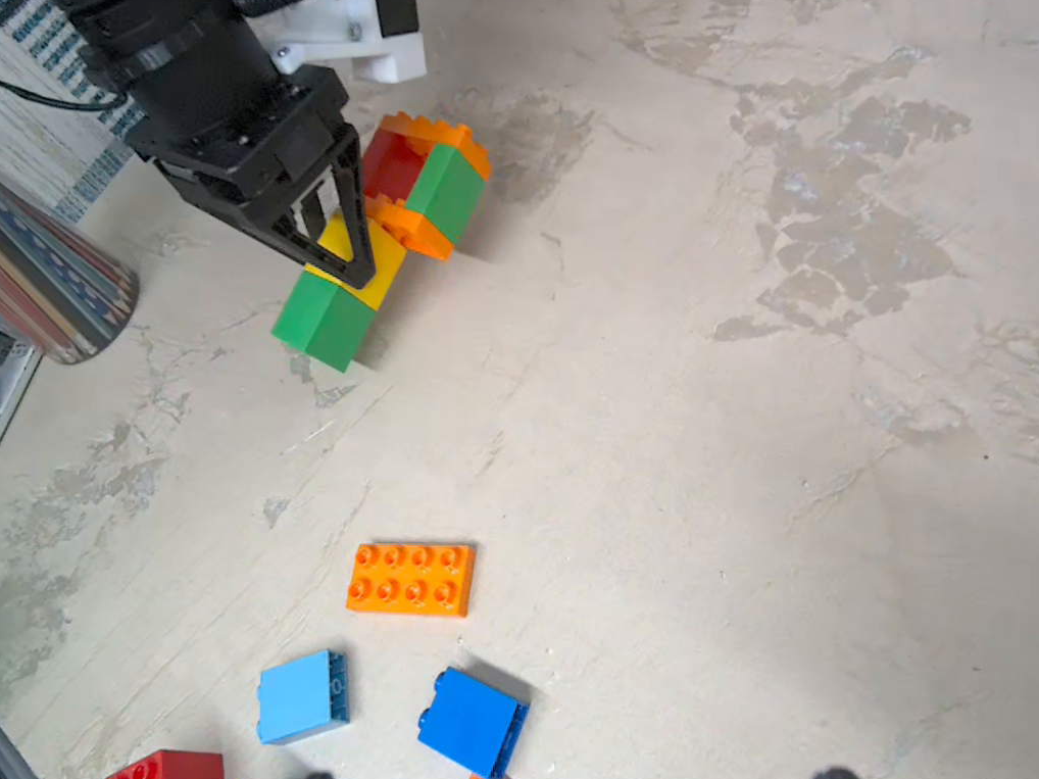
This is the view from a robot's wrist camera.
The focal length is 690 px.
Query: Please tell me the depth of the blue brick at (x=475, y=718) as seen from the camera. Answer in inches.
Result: approximately 12.0 in
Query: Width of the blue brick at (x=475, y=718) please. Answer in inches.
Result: approximately 1.6 in
